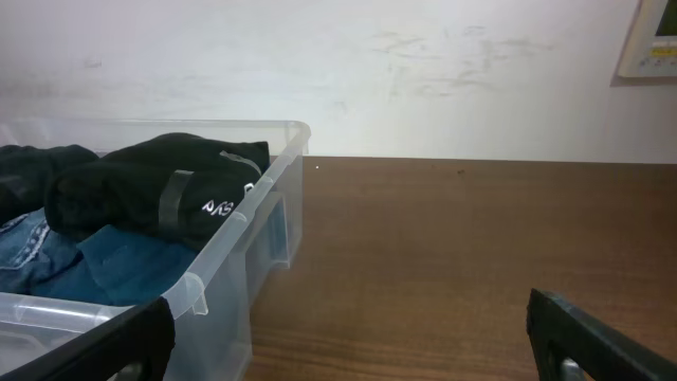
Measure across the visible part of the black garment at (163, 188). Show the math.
Real span ≈ 12.8 cm
Edge pixels: (54, 180), (242, 195)
Span in the image = √((242 - 54)² + (195 - 180)²) = 189 px
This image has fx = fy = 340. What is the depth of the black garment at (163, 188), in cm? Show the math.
Depth = focal length · real span / span in the image = 340 · 12.8 / 189 = 23.0 cm
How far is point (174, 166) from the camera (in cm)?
26.5
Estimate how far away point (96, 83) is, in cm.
63.9
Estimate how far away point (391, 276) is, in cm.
35.9
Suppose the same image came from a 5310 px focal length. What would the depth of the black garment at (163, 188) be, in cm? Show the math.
Depth = focal length · real span / span in the image = 5310 · 12.8 / 189 = 359.6 cm
